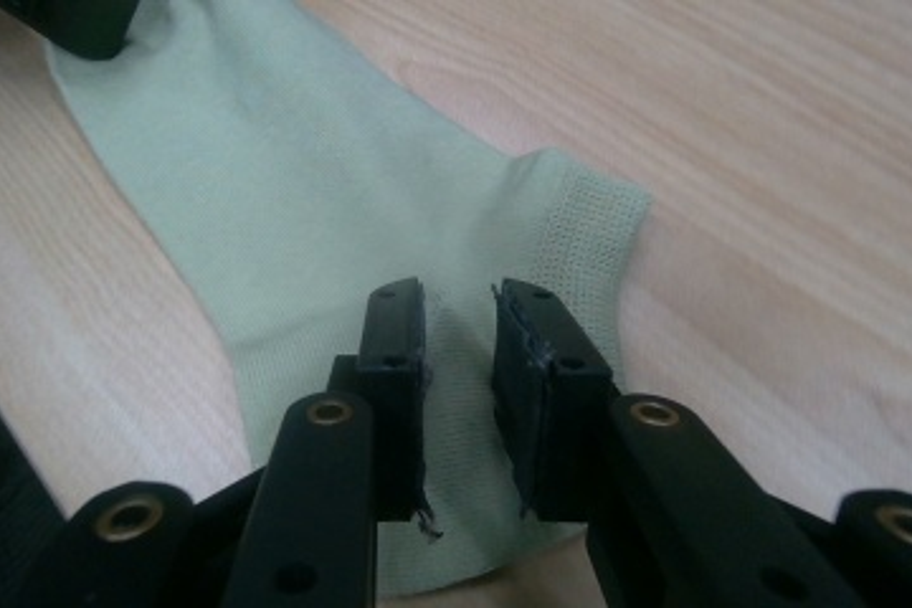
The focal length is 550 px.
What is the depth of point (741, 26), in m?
0.140
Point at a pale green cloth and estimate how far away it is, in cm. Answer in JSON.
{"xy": [310, 191], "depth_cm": 11.5}
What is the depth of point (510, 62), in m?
0.143
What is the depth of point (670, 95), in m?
0.134
